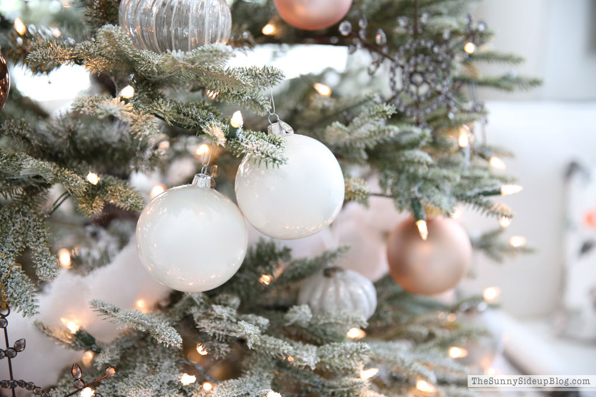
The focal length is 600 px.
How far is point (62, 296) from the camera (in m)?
0.494
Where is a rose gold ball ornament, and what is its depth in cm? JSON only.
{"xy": [428, 256], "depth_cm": 58.5}
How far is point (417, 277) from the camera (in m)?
0.594
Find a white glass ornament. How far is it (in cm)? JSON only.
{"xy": [191, 237], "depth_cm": 40.6}
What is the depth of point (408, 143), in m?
0.590
